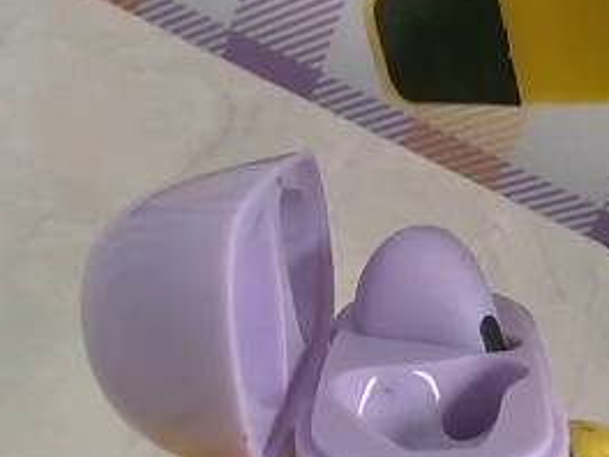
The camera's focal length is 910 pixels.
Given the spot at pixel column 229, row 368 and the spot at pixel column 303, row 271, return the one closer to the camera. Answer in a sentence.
In this photo, of the spot at pixel column 229, row 368 and the spot at pixel column 303, row 271, the one closer to the camera is the spot at pixel column 229, row 368.
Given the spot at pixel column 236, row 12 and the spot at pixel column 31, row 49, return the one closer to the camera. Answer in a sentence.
In this photo, of the spot at pixel column 236, row 12 and the spot at pixel column 31, row 49, the one closer to the camera is the spot at pixel column 31, row 49.
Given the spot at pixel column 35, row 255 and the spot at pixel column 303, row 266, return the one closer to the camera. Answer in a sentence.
In this photo, of the spot at pixel column 35, row 255 and the spot at pixel column 303, row 266, the one closer to the camera is the spot at pixel column 303, row 266.
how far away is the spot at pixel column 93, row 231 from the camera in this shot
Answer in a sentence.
The depth of the spot at pixel column 93, row 231 is 52.8 cm.
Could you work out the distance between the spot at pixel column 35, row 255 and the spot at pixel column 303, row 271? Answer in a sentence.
The spot at pixel column 303, row 271 lies at a distance from the spot at pixel column 35, row 255 of about 43.8 cm.
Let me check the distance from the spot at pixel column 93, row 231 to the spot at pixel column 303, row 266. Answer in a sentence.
The vector from the spot at pixel column 93, row 231 to the spot at pixel column 303, row 266 has a length of 45.4 cm.
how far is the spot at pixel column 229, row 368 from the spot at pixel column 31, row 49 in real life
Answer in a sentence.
Taking depth into account, the spot at pixel column 31, row 49 and the spot at pixel column 229, row 368 are 63.1 cm apart.
